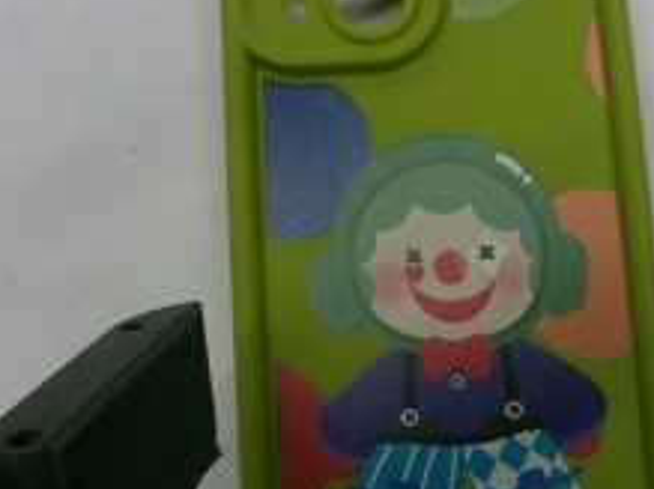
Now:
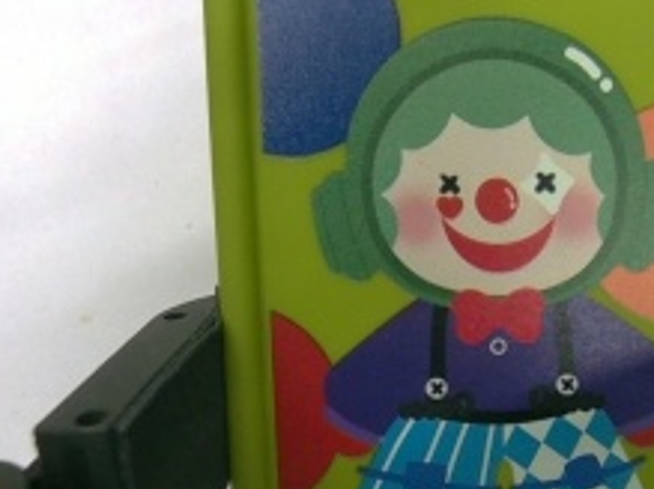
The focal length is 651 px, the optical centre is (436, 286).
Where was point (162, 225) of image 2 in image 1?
[97, 151]
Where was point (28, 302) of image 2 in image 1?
out of view
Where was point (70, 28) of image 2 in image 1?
out of view
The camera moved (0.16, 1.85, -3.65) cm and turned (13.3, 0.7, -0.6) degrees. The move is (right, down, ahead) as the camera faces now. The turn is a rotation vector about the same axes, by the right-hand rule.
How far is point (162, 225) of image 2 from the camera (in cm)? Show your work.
Same point in image 1: (97, 151)
Lens distortion: small
Without the rotation = (97, 151) rotated by (-13.3, -0.7, 0.6) degrees = (95, 300)
Parallax in y = 300 − 225 = 75 px
Pixels from centre = 300 − 286 = 14 px
Depth = (focal length × move down − pixels from centre × move ahead) / parallax = (651 × 1.85 − 14 × (-3.65)) / 75 = (1204.35 − (-51.1)) / 75 = 1255.45 / 75 = 16.7 cm
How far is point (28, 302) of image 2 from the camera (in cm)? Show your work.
Same point in image 1: out of view, so can't triangulate
Estimated depth ≈ 15.9 cm
